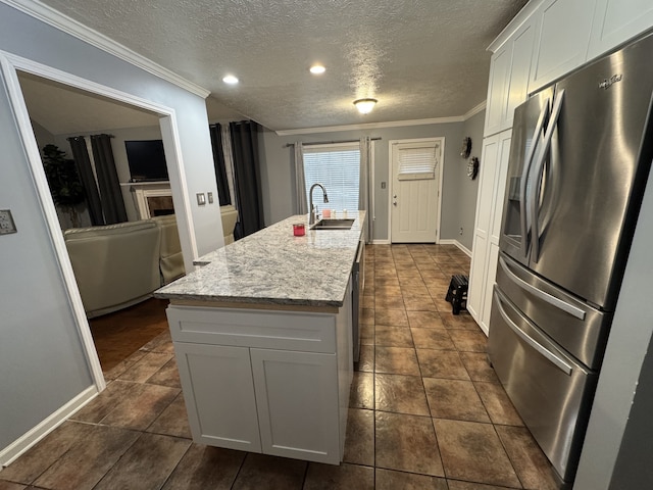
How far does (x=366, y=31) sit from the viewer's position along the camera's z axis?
1863 mm

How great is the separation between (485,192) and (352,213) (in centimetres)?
151

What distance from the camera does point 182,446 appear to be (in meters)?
1.39

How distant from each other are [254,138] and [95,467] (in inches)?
193

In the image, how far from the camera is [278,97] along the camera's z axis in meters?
3.20

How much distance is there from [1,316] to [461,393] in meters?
2.55

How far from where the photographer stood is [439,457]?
4.20 feet

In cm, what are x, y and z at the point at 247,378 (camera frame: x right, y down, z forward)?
(-34, 57, 112)

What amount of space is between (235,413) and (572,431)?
1409 mm

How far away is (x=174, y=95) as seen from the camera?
2.52m

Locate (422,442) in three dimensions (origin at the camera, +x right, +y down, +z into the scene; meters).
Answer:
(0.50, 1.02, 1.36)

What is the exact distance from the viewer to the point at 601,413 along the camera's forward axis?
94cm

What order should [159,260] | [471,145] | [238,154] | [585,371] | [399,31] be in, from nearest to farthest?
[585,371] → [399,31] → [159,260] → [471,145] → [238,154]

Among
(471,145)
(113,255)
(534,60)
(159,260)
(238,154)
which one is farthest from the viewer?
(238,154)

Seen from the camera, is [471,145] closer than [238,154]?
Yes

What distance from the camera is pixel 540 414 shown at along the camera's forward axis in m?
1.25

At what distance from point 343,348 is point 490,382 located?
1.20 meters

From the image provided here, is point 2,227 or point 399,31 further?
point 399,31

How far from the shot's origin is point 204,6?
5.10 feet

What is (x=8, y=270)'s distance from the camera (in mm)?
1322

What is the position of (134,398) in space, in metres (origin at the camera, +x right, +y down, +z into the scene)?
(-1.25, 1.00, 1.71)

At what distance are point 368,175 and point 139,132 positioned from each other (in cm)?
466
